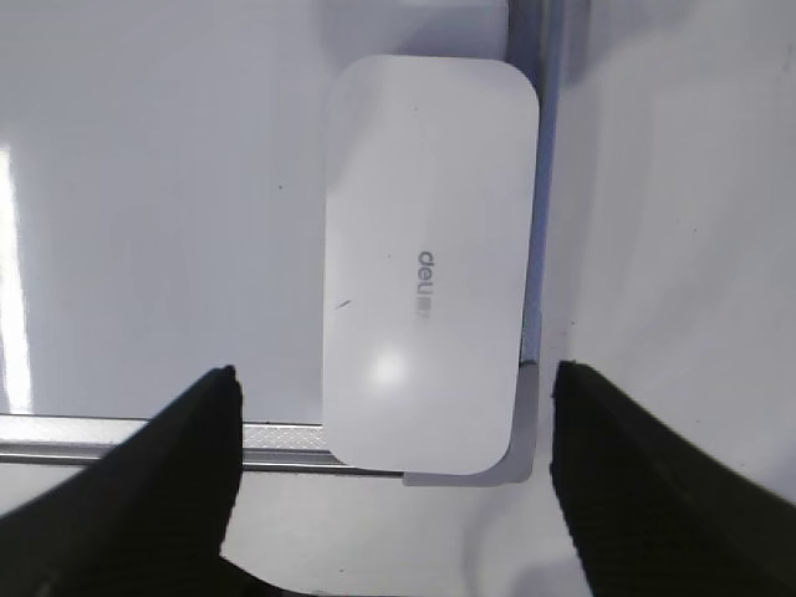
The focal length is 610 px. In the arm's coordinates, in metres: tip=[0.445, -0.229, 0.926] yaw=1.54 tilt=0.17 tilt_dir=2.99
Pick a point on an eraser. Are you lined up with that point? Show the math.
Eraser: pixel (428, 260)
Where the gripper would land: (386, 305)
Error right in the picture ≈ 0.013 m
Error up in the picture ≈ 0.013 m
Picture right, in the arm's axes = (cos(yaw), sin(yaw)) = (cos(1.54), sin(1.54)) = (0.031, 1.000)
Picture up, in the arm's axes = (-sin(yaw), cos(yaw)) = (-1.000, 0.031)
Move = error right * picture right + error up * picture up = 0.013 * (0.031, 1.000) + 0.013 * (-1.000, 0.031) = (-0.013, 0.013) m
New position = tip + move = (0.445, -0.229) + (-0.013, 0.013) = (0.432, -0.216) m
Length of the move = sqrt((-0.013)^2 + 0.013^2) = 0.018 m
Lined up (within 0.02 m)? 0.018 < 0.02, so yes
